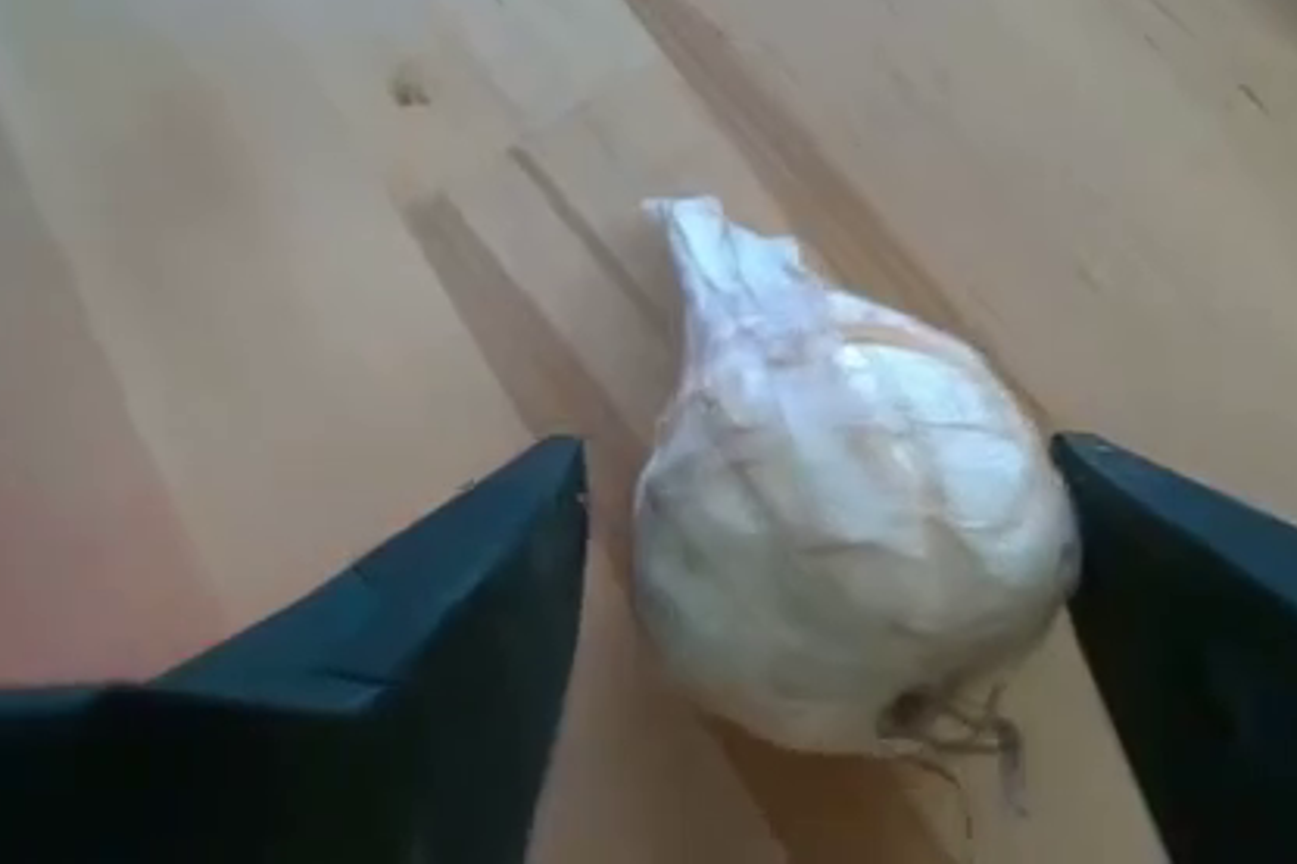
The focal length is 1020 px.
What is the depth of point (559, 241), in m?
0.14
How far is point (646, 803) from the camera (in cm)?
11.4
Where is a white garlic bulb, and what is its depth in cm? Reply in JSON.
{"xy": [858, 556], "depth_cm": 8.3}
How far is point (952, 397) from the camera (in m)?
0.09
